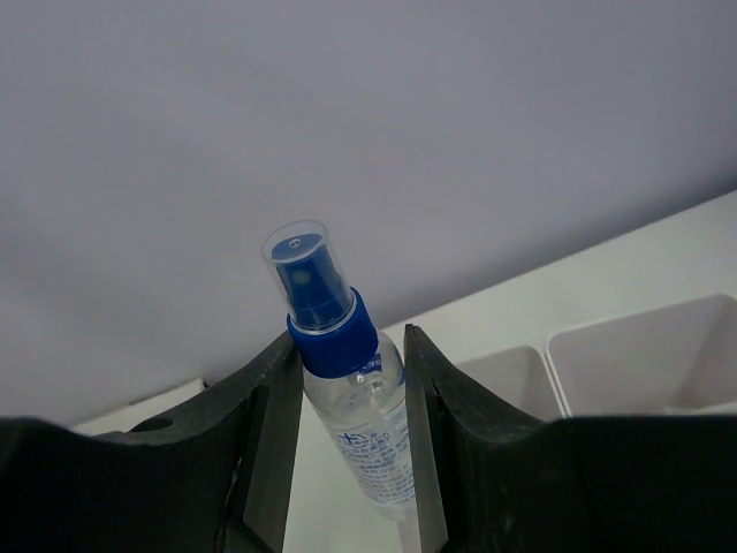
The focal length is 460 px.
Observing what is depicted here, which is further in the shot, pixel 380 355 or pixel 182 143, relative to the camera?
pixel 182 143

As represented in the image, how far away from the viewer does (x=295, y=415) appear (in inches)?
4.89

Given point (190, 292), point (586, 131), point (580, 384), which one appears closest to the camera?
point (580, 384)

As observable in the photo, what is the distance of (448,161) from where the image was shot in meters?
0.389

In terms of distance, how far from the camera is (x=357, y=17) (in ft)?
1.022

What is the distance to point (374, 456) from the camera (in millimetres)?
151

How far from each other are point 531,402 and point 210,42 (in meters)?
0.306

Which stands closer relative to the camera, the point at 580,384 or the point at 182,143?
the point at 580,384

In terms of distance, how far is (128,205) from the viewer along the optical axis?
0.366 meters

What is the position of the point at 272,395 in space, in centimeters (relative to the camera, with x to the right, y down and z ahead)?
(-2.1, 2.5, 9.7)

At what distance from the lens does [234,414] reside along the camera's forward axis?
0.081 m

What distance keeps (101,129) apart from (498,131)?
307 mm

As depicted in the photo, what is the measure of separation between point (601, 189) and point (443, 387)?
0.413 metres

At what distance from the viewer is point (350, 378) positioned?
0.440 feet

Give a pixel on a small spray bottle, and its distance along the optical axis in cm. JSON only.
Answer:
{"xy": [358, 431], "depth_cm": 14.3}

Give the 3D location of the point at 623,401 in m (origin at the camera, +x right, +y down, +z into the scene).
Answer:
(0.153, 0.074, 0.274)

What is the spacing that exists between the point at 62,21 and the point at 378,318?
35.1 cm

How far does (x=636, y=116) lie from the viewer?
1.291 feet

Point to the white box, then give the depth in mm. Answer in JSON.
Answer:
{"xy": [645, 363], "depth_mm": 252}
